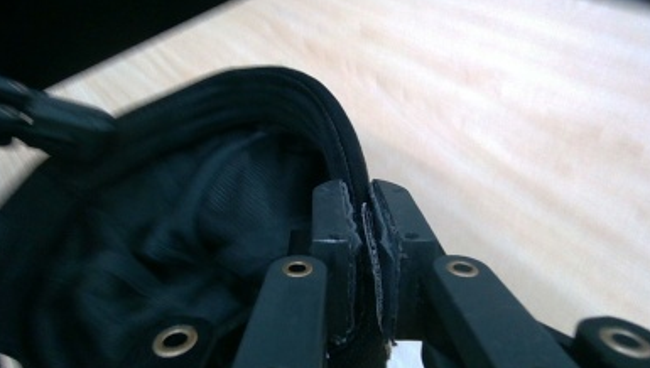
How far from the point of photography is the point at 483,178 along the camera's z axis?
0.236 metres

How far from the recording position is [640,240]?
0.198 m

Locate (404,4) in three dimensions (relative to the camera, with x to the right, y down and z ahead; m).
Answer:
(0.085, -0.193, 0.393)

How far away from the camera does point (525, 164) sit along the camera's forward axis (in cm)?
24.0

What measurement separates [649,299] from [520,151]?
108 mm

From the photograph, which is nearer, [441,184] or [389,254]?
[389,254]

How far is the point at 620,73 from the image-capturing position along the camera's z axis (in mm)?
289

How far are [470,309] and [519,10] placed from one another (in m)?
0.401

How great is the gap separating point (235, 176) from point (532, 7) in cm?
34.8

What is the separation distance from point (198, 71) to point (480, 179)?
266mm

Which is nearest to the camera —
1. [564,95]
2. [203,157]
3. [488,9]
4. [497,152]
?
[203,157]

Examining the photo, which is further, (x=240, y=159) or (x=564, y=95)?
(x=564, y=95)

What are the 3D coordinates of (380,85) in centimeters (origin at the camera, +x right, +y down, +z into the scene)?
(4.7, -8.3, 30.8)

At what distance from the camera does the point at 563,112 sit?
10.52 inches

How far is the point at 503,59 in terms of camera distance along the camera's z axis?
31.4 cm

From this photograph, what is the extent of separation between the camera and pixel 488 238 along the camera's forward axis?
0.208 meters

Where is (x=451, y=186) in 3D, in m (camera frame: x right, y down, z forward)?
(0.081, 0.002, 0.234)

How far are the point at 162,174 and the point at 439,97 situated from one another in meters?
0.211

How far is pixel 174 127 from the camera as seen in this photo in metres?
0.221

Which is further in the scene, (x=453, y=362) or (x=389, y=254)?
(x=389, y=254)

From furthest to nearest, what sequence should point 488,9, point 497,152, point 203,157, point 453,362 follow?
1. point 488,9
2. point 497,152
3. point 203,157
4. point 453,362

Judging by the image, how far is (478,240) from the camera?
20.8 cm

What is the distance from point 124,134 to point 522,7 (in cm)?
38.1
